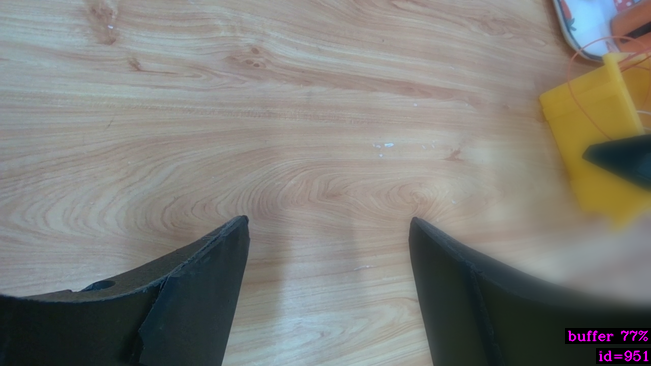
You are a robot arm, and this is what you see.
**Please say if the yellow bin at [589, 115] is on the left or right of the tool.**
right

